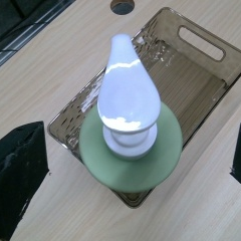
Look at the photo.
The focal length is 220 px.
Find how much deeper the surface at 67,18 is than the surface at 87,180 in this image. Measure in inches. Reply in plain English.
Just about 4 inches.

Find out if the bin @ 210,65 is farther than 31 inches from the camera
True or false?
False

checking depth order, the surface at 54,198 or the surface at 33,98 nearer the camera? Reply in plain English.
The surface at 54,198 is nearer the lens.

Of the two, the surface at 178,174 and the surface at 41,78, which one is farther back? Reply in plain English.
The surface at 41,78, by depth.

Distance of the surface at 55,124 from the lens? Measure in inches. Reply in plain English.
Roughly 12 inches from the viewpoint.

